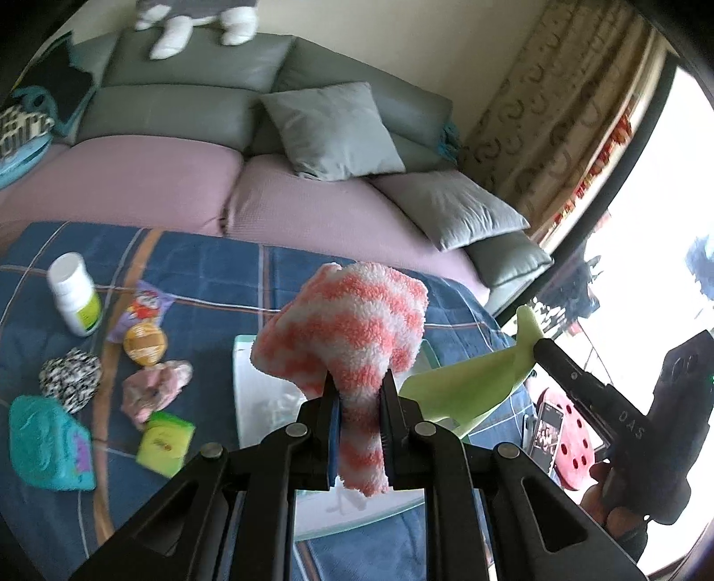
<question>Looking at this photo, what's the depth of the spot at (x=572, y=302)? (in centimeters) Format: JSON</question>
<answer>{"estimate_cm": 116.4}</answer>
<question>Can you estimate how far the spot at (x=405, y=182) is from the spot at (x=275, y=190)? (in centimeters) Format: JSON</question>
<answer>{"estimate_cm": 43.3}</answer>
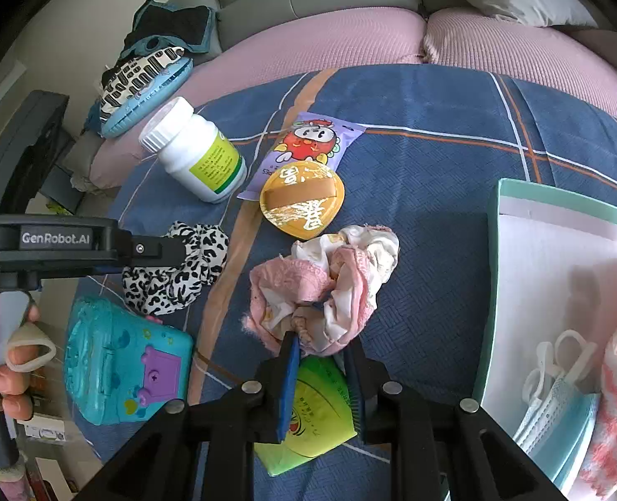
<question>Looking at this photo, what's the depth of the spot at (x=479, y=243)? (in centimeters) Format: JSON</question>
<answer>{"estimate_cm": 12.1}</answer>
<question>Can you estimate how far the spot at (x=510, y=137) is from the spot at (x=282, y=134)? (in centimeters) Format: JSON</question>
<answer>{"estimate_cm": 20.2}</answer>
